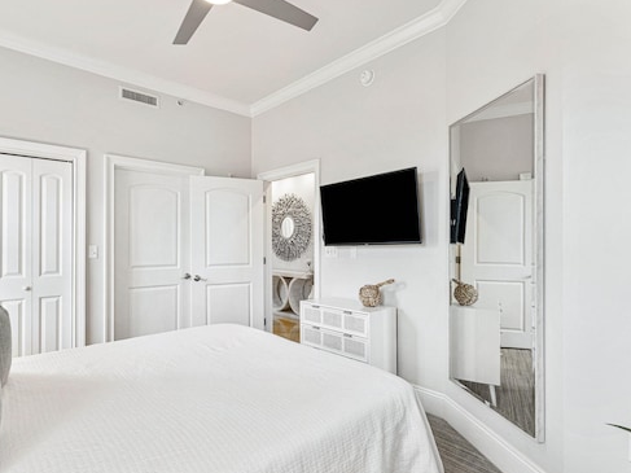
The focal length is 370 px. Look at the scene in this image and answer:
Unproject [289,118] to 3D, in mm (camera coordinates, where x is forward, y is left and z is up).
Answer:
(3891, 291, 1231)

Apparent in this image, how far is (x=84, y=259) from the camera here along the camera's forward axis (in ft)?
9.67

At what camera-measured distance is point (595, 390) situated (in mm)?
1605

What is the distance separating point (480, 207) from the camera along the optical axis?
2.27 metres

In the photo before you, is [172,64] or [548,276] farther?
[172,64]

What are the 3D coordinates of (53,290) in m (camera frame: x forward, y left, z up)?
(2.79, 2.15, -0.45)

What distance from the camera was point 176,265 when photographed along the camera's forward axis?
3.65 m

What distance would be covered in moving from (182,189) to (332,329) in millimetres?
2114

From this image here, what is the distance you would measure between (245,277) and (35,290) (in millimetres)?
1936

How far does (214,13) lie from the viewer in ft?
8.35

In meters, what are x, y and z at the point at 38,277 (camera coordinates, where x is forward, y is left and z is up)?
(2.72, 2.23, -0.33)

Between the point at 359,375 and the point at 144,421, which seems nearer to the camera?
the point at 144,421

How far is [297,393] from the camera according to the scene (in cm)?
130

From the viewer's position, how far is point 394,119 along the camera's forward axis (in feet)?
9.88

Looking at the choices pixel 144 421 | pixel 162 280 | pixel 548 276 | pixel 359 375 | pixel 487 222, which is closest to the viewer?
pixel 144 421

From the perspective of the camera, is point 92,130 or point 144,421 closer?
point 144,421

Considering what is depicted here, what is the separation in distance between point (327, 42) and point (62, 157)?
2.37 metres

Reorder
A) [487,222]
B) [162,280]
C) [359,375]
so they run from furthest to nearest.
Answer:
[162,280] > [487,222] > [359,375]

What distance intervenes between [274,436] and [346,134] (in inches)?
110

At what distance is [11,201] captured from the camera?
2628mm

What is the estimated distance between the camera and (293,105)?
3.85 m

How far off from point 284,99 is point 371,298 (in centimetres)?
233

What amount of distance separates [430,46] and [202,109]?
7.51 feet
